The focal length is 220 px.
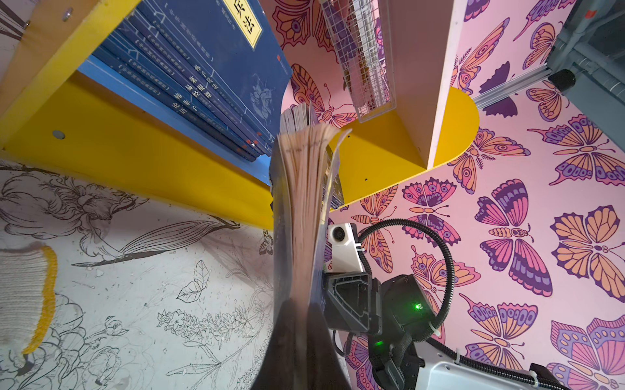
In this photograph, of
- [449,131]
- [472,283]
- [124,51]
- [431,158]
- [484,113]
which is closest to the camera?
[124,51]

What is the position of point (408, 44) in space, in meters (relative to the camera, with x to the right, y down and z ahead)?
(0.149, -0.189, 0.302)

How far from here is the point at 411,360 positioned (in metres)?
0.33

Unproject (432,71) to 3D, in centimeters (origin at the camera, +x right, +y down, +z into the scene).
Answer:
(16.1, -13.6, 26.5)

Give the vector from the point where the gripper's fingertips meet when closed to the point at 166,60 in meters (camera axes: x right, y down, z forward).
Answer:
(-0.111, -0.153, 0.090)

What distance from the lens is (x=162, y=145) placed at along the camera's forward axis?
1.155 ft

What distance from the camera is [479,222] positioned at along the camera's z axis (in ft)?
2.29

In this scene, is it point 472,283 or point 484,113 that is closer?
point 472,283

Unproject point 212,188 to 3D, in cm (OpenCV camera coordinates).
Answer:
(-16.8, -0.4, 42.3)

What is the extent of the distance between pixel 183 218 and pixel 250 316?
20.5 centimetres

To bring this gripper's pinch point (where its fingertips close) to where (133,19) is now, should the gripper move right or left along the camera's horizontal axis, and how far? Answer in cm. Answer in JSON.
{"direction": "left", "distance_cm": 11.8}

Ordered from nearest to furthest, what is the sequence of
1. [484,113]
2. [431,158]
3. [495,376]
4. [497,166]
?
[495,376]
[431,158]
[497,166]
[484,113]

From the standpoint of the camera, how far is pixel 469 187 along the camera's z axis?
2.411 feet

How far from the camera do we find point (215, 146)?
25.4cm

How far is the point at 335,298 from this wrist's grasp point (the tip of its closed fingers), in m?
0.18

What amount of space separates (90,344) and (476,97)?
42.70 inches

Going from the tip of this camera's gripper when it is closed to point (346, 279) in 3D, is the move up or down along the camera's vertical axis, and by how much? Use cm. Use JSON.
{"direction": "down", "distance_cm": 6.0}

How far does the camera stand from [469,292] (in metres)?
0.66

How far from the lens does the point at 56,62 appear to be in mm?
146

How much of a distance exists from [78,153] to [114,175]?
0.04 meters

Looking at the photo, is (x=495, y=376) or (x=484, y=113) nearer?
(x=495, y=376)

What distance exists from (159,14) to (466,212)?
0.88 m

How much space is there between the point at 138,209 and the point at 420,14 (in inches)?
15.92

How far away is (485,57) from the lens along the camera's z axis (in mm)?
643

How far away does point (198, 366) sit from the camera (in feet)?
0.94

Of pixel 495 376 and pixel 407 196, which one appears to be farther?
pixel 407 196

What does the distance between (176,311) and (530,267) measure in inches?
34.35
